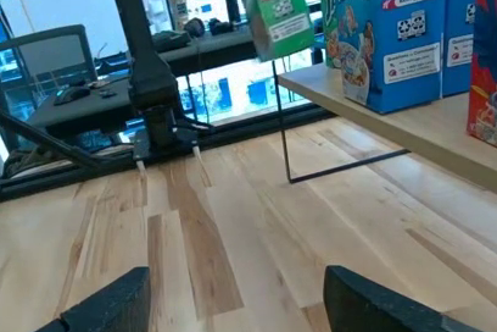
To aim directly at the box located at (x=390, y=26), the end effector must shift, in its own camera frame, up.
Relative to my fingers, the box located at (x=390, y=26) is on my right.
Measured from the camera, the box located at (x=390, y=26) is 24.6 cm away.
